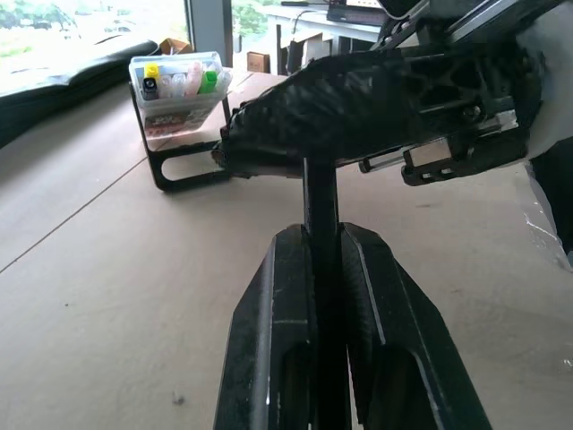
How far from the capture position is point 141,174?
32.6cm

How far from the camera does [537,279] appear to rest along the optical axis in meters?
0.244

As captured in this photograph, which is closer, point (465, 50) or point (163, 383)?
point (465, 50)

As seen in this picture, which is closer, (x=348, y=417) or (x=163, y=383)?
(x=348, y=417)

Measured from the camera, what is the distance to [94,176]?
1.041ft

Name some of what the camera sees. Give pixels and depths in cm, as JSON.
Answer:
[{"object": "blue-capped pen", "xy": [320, 234], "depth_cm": 9.4}]

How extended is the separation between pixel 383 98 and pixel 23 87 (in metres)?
0.398

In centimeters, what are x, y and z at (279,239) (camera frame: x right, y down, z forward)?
(-0.2, 0.5, 8.8)

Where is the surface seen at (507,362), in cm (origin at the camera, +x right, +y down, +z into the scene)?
(12.1, 8.0, 19.2)

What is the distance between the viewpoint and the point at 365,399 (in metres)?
0.063

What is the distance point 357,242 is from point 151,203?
0.247 meters

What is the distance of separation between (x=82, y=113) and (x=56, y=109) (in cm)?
3.4

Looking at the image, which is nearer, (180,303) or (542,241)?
(180,303)

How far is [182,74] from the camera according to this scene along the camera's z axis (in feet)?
0.838

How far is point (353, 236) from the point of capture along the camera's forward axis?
0.086m

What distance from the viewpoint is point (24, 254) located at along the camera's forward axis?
0.238 meters

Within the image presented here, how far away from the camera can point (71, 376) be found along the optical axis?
0.574 feet

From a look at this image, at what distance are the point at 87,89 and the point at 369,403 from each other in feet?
1.553
